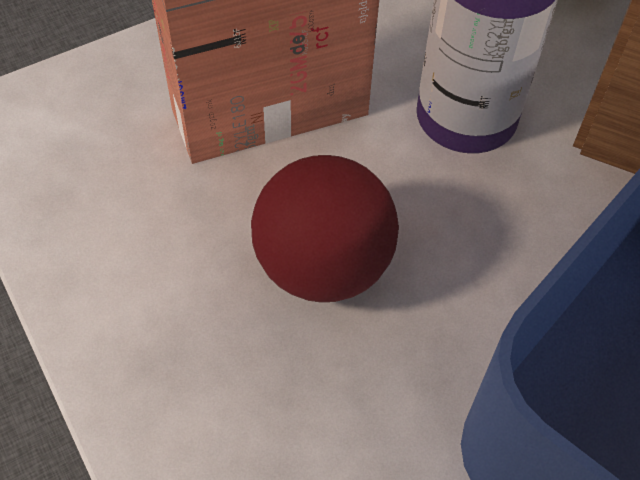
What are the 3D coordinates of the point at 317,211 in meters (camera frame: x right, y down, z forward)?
(-0.001, -0.012, 0.378)

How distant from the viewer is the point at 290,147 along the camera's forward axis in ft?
1.565

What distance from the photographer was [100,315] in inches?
16.65

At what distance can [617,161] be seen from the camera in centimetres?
47.0

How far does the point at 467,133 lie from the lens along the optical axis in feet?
1.521

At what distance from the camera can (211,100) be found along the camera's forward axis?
0.435 metres

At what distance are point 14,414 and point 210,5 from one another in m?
0.944

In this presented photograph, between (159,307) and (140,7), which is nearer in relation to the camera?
(159,307)

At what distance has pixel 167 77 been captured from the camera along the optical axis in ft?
1.508

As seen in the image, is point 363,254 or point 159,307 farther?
point 159,307

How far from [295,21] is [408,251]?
123mm

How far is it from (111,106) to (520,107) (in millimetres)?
216

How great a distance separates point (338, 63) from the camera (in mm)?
445

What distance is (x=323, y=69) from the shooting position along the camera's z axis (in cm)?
44.5

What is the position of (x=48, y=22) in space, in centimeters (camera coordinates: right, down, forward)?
(-47.1, -37.7, 157.4)

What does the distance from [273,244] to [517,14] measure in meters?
0.145

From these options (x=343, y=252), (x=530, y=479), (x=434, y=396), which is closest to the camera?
(x=530, y=479)
